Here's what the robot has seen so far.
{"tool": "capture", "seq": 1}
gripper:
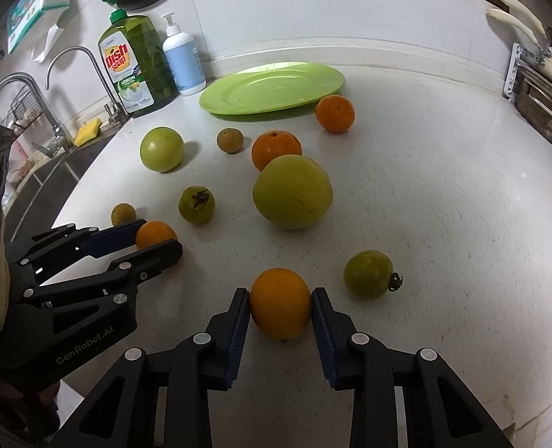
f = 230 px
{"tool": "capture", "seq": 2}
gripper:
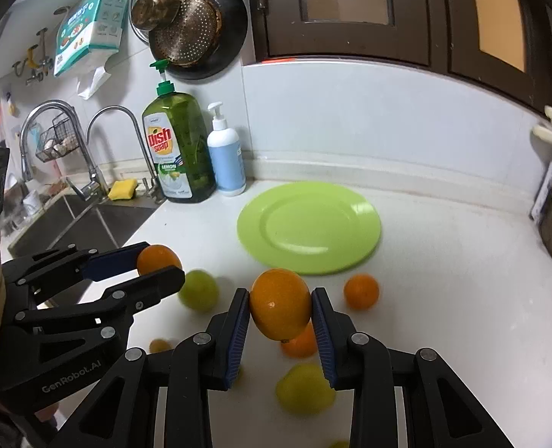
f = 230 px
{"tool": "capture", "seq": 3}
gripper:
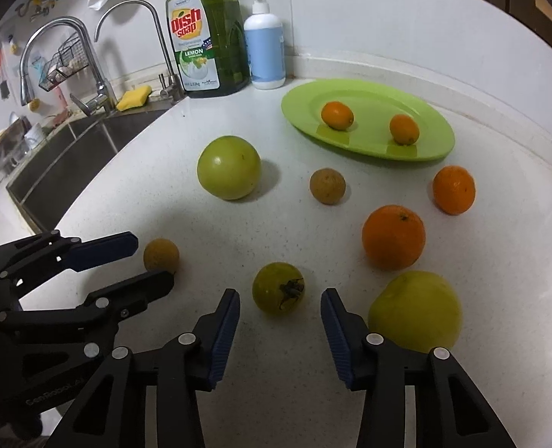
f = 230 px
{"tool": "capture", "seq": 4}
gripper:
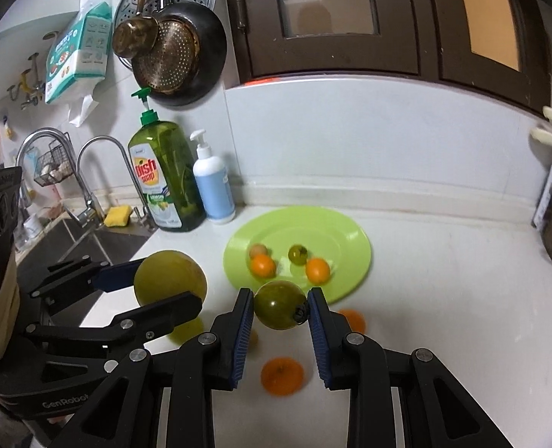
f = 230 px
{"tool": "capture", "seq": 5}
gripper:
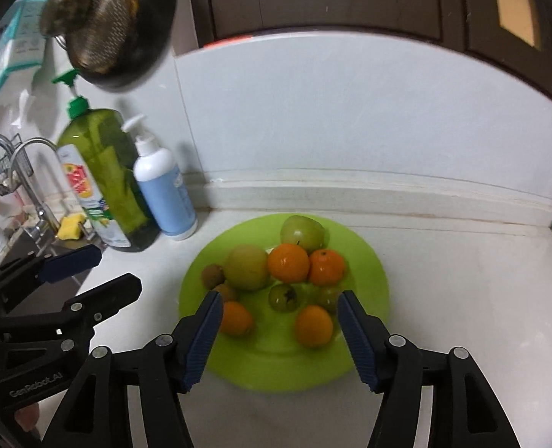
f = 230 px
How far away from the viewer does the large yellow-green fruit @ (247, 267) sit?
roughly 22.5 cm

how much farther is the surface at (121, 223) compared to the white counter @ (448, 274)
roughly 5.2 cm

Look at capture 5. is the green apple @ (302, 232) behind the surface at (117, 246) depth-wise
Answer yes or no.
no

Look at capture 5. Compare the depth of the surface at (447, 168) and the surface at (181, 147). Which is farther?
the surface at (181, 147)

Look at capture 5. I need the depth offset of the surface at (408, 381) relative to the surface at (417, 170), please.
roughly -23.3 cm

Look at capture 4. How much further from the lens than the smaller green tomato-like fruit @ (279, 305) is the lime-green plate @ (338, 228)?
roughly 27.1 cm

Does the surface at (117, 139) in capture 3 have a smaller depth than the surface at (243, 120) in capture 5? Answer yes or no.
no

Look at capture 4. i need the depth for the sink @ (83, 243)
roughly 53.8 cm

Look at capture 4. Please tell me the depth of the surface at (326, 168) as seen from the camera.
roughly 43.1 cm

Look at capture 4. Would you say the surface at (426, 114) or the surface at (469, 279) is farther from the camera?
the surface at (426, 114)

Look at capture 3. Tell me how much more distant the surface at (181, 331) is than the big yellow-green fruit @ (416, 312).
roughly 4.4 cm

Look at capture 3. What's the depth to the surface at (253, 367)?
roughly 11.2 cm

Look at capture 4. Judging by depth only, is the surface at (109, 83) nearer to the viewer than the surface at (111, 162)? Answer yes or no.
yes

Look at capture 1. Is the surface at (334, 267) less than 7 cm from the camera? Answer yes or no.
no

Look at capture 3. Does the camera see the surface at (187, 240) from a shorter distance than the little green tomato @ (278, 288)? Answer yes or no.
no

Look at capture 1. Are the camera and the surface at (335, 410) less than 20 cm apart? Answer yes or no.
yes

